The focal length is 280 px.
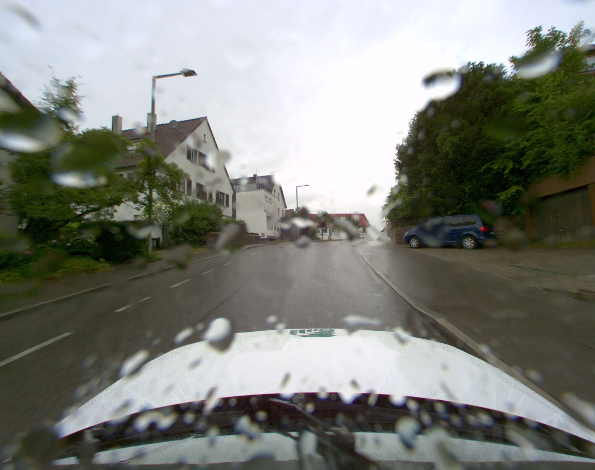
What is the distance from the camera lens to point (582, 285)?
192 inches

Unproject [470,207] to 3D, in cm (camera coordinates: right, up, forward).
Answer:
(898, 140, 1403)

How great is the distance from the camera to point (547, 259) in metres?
7.89

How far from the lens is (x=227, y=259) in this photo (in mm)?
12222

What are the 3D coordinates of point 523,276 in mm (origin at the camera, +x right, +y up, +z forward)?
(5175, -936, 6217)

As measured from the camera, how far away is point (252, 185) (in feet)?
124

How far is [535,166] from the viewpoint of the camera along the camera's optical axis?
1176 cm

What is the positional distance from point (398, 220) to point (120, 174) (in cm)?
1541

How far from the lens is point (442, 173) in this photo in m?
14.2

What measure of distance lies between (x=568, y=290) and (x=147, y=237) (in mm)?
12916

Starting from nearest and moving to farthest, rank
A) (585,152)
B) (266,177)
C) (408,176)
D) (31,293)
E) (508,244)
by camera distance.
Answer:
1. (31,293)
2. (585,152)
3. (508,244)
4. (408,176)
5. (266,177)

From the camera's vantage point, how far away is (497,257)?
9.39 meters

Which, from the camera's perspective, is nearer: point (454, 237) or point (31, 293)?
point (31, 293)

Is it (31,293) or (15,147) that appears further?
(15,147)

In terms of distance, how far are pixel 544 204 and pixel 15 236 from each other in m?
18.4

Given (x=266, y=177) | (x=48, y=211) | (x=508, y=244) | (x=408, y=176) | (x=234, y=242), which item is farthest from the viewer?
(x=266, y=177)

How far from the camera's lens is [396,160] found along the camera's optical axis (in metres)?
18.3

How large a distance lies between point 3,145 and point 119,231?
13.4ft

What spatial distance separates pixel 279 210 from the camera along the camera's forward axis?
4767cm

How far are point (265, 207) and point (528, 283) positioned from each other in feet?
107

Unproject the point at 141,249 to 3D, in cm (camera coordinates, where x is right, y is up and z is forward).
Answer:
(-614, -54, 1127)

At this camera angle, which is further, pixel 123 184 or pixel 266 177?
pixel 266 177

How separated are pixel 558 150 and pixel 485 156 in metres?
3.63
